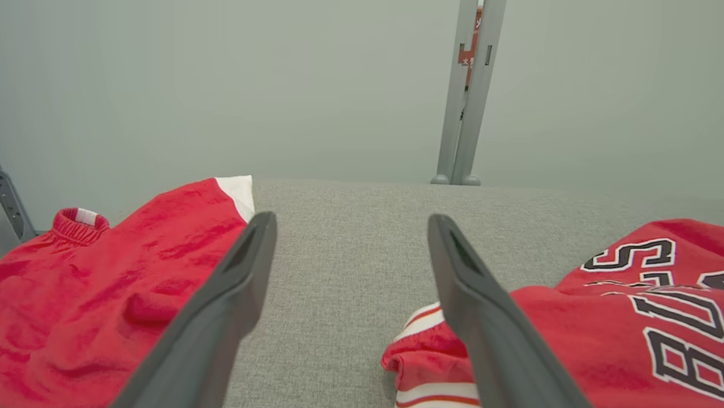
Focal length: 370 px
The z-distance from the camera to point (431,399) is 19.9 centimeters.
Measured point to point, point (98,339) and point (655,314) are 29.8 centimeters apart.
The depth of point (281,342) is 23.9 centimeters.
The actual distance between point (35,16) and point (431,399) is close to 88.3 centimeters.
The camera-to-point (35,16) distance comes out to 61.5 centimeters.
